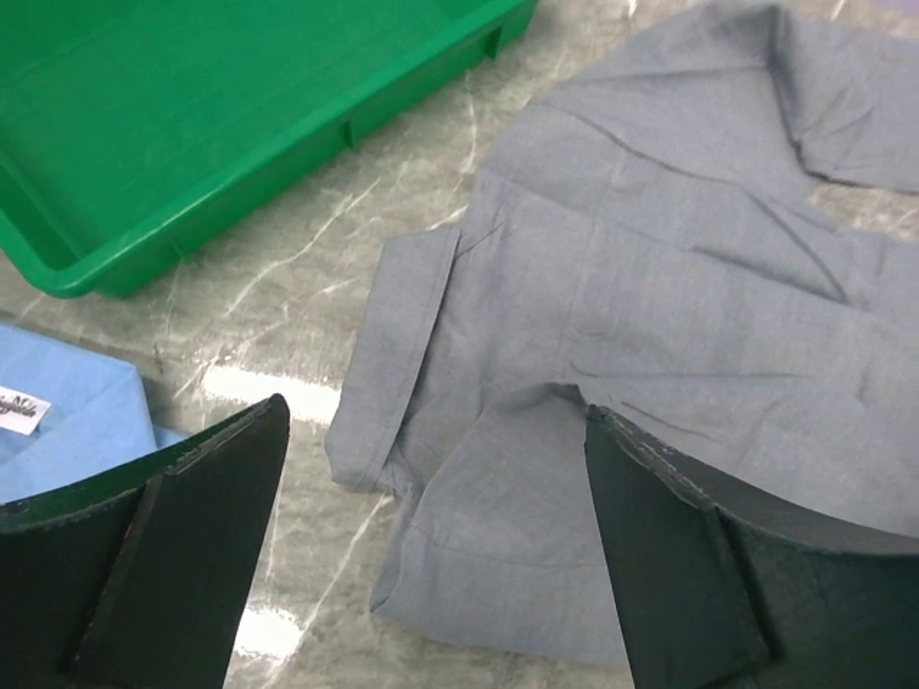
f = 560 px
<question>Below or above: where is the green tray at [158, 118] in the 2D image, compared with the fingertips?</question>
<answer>above</answer>
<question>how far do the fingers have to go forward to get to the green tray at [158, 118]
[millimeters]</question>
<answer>258</answer>
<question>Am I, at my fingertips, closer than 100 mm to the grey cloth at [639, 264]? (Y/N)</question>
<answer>N</answer>
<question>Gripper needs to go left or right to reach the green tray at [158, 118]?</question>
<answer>left</answer>
